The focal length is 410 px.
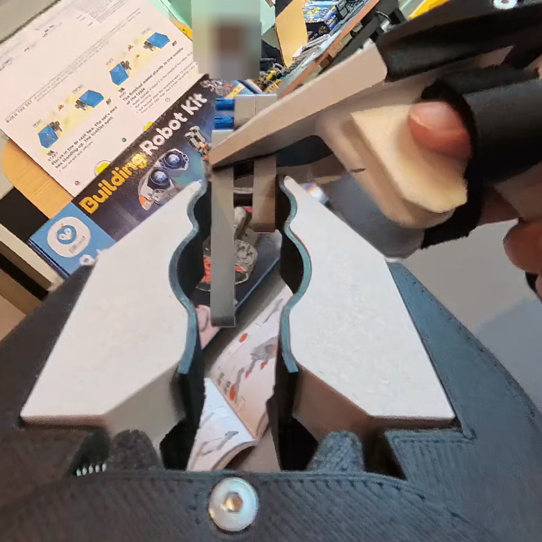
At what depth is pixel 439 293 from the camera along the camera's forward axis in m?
0.302

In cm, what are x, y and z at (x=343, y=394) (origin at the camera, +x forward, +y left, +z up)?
(7.0, -1.1, -1.9)

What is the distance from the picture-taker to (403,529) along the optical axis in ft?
0.175

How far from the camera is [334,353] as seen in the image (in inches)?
3.03

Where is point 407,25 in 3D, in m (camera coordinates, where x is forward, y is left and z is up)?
(0.122, -0.042, 0.078)

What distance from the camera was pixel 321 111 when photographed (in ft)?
0.418

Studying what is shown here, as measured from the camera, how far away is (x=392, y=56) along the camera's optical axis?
0.122m

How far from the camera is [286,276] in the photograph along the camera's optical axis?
11.2 cm

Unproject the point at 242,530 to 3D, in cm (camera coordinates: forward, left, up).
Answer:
(5.3, 0.4, -3.0)

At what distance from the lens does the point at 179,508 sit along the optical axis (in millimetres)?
54

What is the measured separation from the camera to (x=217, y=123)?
14.7cm

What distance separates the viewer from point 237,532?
0.177 feet
